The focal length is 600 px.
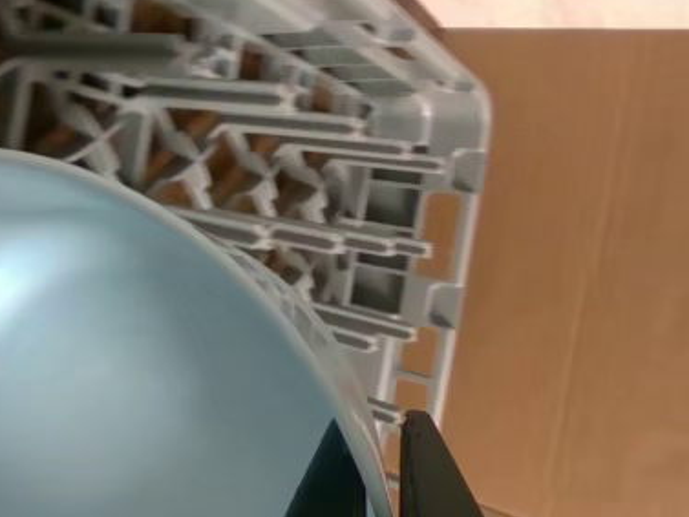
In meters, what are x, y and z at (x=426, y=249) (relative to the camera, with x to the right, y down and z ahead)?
(0.051, -0.006, 0.364)

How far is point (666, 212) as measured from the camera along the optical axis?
0.431 metres

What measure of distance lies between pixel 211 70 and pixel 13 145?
0.100m

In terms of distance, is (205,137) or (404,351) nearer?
(205,137)

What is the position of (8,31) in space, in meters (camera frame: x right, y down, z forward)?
(-0.116, -0.078, 0.211)

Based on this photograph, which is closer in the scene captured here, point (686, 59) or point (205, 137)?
point (205, 137)

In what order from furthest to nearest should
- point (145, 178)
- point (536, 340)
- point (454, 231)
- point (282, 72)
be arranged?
point (536, 340) → point (454, 231) → point (282, 72) → point (145, 178)

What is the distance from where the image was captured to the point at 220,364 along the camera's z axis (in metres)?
0.127

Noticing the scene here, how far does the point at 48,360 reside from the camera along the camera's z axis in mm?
137

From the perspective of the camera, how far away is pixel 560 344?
467 millimetres

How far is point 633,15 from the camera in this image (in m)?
0.430

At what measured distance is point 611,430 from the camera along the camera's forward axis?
0.444 metres

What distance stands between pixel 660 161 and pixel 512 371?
0.669 ft

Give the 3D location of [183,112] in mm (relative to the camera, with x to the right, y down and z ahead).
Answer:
(-75, -69, 283)

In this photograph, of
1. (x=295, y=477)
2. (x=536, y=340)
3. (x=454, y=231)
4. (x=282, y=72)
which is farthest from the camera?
(x=536, y=340)

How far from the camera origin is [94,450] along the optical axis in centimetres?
14.0

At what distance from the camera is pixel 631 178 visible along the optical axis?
0.446 meters

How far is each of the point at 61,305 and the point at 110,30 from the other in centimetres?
15.1

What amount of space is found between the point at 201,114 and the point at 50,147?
7.9 cm

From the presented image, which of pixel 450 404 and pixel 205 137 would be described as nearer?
pixel 205 137

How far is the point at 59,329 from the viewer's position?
0.134 meters

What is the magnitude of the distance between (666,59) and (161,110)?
0.383m

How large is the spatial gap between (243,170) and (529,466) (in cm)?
33.3
